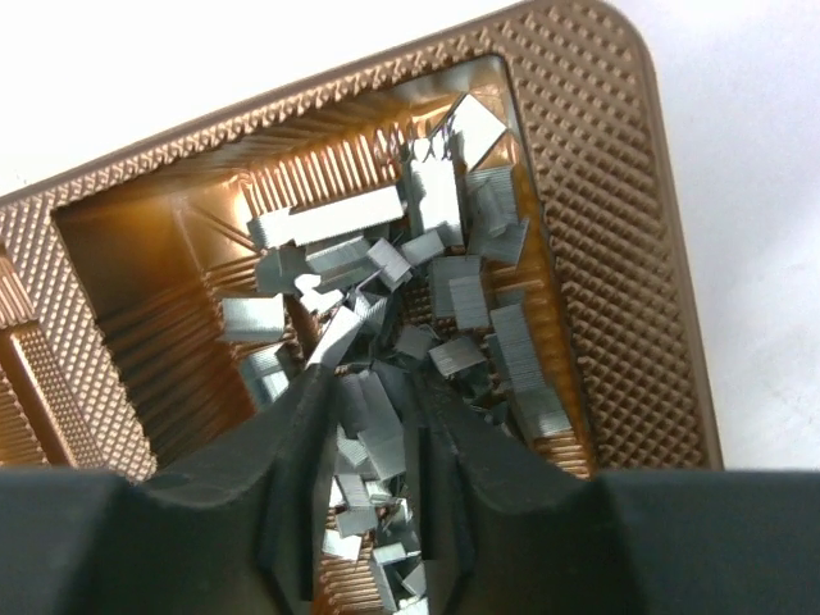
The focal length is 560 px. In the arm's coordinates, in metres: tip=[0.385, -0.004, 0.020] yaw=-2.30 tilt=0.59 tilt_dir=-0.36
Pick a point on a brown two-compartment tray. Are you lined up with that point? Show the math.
Brown two-compartment tray: at (17, 355)
Spot straight below the gripper: (370, 374)
Gap right in the image ≈ -0.130 m
Gap up in the image ≈ -0.012 m (measured parallel to the ground, though from here the point appears above the landing spot)
Image right, in the arm's axes = (cos(yaw), sin(yaw)) = (cos(-2.30), sin(-2.30)) = (-0.666, -0.746)
Image up, in the arm's axes = (-sin(yaw), cos(yaw)) = (0.746, -0.666)
Move = gap right × image right + gap up × image up = -0.130 × (-0.666, -0.746) + (-0.012) × (0.746, -0.666) = (0.078, 0.105) m
Goal = tip + move = (0.385, -0.004) + (0.078, 0.105) = (0.463, 0.101) m
Length of the move = √(0.078² + 0.105²) = 0.131 m
Lined up (within 0.02 m)? 0.131 ≥ 0.02, so no
